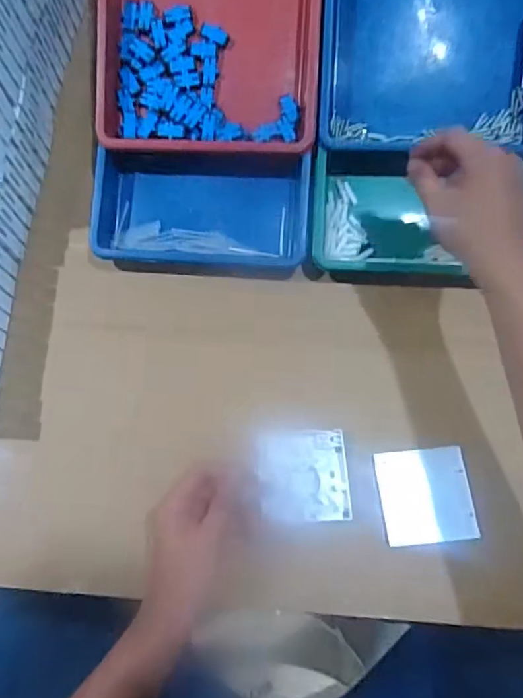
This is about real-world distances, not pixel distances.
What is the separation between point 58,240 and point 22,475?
10.65 inches

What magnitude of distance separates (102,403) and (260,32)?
0.454 m

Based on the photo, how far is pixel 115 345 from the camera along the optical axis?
23.52 inches

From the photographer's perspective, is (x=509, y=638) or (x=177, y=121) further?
(x=177, y=121)

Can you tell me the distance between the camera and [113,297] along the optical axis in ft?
1.950

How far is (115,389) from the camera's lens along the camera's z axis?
596mm

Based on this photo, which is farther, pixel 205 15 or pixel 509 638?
pixel 205 15

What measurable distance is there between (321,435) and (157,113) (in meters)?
0.396

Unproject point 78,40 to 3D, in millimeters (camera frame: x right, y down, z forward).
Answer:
(-248, -418, 676)

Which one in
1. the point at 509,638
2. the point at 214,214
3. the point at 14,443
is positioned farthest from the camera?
the point at 214,214

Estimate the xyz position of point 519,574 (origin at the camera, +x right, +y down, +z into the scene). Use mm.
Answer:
(237, 208, 491)

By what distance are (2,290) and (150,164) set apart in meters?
0.217

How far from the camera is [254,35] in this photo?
1.853 feet

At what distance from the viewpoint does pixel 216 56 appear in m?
0.563

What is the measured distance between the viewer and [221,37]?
1.839 ft

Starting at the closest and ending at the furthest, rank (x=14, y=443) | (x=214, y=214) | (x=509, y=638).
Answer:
(x=509, y=638) < (x=14, y=443) < (x=214, y=214)

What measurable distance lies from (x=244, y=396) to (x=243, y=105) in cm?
33.8

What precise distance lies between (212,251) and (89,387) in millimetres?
209

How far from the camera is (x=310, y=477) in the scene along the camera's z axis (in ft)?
1.682

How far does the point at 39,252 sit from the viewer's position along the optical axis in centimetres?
59.6

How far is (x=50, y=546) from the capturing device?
513 mm

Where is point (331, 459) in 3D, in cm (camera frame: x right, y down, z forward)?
(6.8, 11.0, 52.0)

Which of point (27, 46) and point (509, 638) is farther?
point (27, 46)
